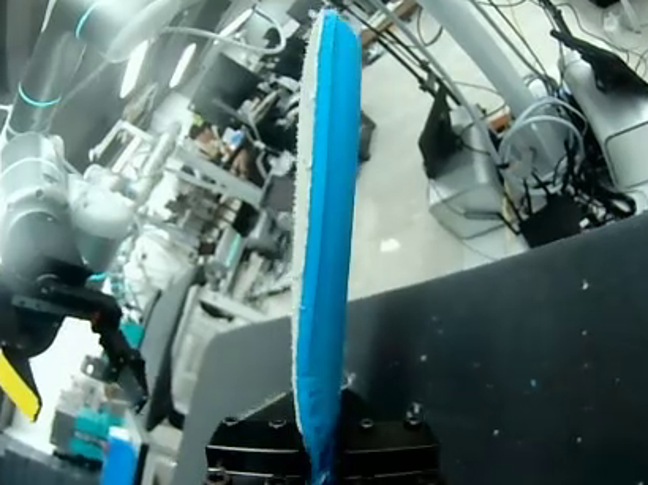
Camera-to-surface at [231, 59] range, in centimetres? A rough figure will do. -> about 179 centimetres
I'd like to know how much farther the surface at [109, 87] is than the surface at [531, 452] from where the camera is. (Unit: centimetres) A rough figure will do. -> about 338 centimetres
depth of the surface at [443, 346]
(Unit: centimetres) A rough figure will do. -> about 22 centimetres
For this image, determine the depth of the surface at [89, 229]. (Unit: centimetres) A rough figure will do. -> about 32 centimetres
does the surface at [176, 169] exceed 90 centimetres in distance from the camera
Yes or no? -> yes
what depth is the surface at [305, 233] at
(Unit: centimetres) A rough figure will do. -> about 7 centimetres
